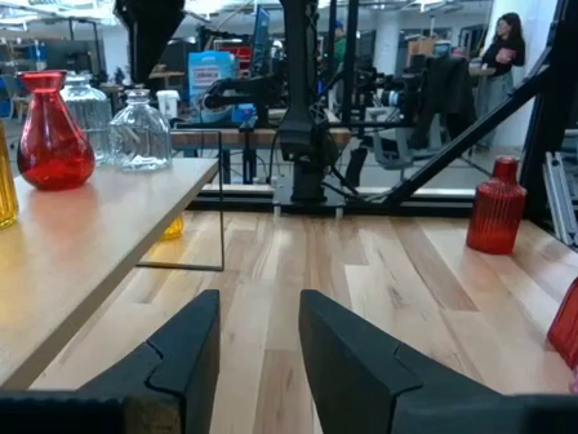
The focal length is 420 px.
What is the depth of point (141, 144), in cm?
44.3
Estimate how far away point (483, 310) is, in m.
0.440
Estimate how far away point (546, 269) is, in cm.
52.3
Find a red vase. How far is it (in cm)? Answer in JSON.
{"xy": [57, 160], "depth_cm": 36.7}
